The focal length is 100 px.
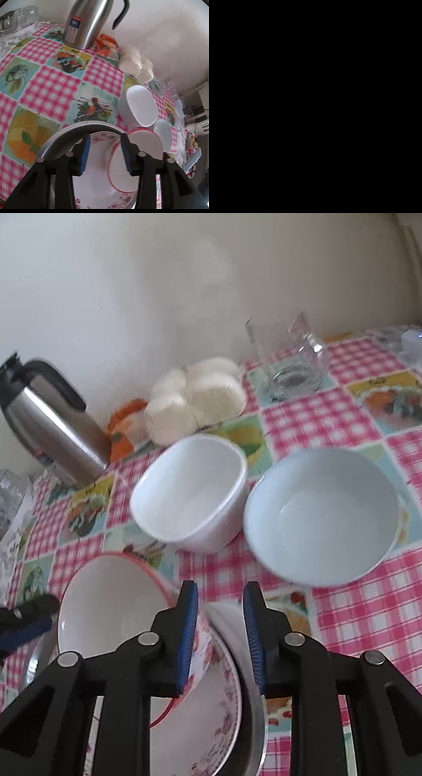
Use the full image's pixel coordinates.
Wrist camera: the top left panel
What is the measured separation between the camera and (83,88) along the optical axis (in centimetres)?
24.9

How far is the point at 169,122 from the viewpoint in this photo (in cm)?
37.6

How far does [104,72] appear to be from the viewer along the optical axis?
30.3cm

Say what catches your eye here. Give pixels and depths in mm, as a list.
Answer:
- floral plate (95, 160): 162 mm
- metal plate (66, 135): 134 mm
- red-rimmed bowl (148, 142): 149 mm

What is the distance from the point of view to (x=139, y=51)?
341 millimetres

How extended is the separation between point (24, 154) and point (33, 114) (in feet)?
0.284

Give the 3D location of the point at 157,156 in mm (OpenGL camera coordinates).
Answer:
(98, -95, -144)

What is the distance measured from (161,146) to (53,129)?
0.217 m

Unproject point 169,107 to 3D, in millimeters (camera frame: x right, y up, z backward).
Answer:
(333, -12, -427)

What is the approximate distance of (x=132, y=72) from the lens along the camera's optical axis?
338 millimetres

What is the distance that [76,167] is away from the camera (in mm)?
64

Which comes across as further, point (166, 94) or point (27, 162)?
point (166, 94)

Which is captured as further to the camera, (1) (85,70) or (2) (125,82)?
(2) (125,82)

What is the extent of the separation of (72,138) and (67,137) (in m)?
0.010

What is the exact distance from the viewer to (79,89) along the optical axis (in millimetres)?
244

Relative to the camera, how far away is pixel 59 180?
0.144ft

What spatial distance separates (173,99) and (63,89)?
0.581 metres

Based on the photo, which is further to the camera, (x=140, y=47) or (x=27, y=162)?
(x=140, y=47)
